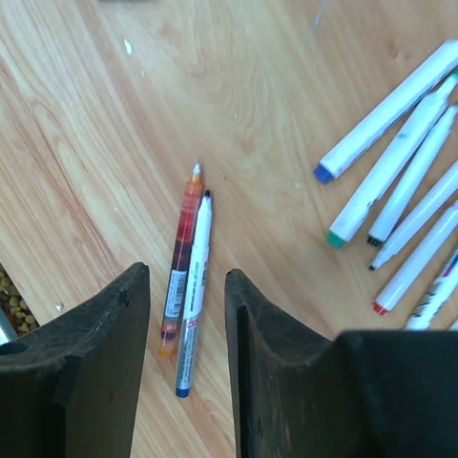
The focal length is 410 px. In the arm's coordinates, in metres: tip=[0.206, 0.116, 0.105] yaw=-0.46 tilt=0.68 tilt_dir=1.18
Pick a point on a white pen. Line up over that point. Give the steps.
White pen: at (198, 260)
Spot straight below the gripper: (201, 227)
Error right in the picture: about -0.002 m
Error up in the picture: about -0.019 m
Picture right, in the arm's axes = (cos(yaw), sin(yaw)) = (cos(-0.46), sin(-0.46)) = (0.896, -0.444)
Picture up, in the arm's axes = (-sin(yaw), cos(yaw)) = (0.444, 0.896)
Move = error right * picture right + error up * picture up = -0.002 * (0.896, -0.444) + (-0.019) * (0.444, 0.896) = (-0.010, -0.016) m
Target = tip + move = (0.206, 0.116) + (-0.010, -0.016) = (0.196, 0.100) m
Distance to move = sqrt((-0.010)^2 + (-0.016)^2) = 0.019 m
Lined up before moving (within 0.02 m)? 0.019 < 0.02, so yes
